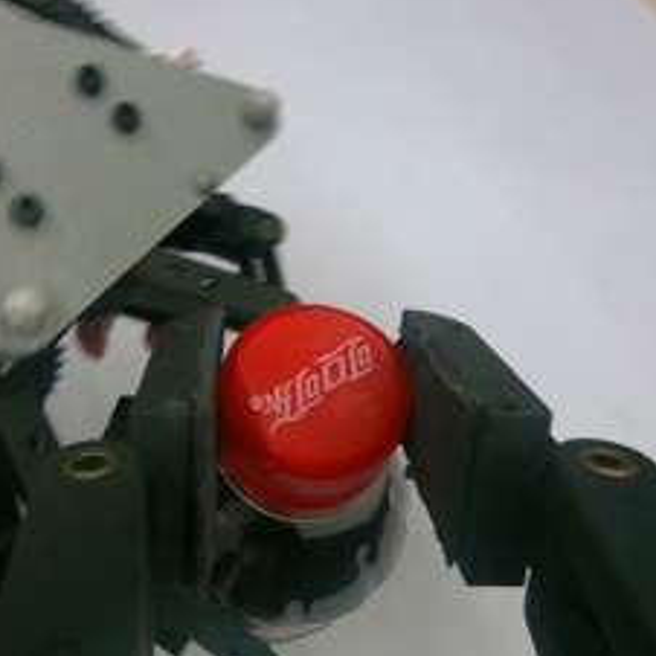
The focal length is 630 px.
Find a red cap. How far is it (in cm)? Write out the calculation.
Location: (312, 372)
Edges: (316, 306), (316, 512)
Apparent size = 512 - 306 = 206 px
Actual size ≈ 3.2 cm
Depth = focal length * actual size / apparent size = 630 * 3.2 / 206 = 9.8 cm
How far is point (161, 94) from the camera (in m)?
0.102
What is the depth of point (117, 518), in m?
0.063
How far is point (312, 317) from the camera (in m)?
0.100
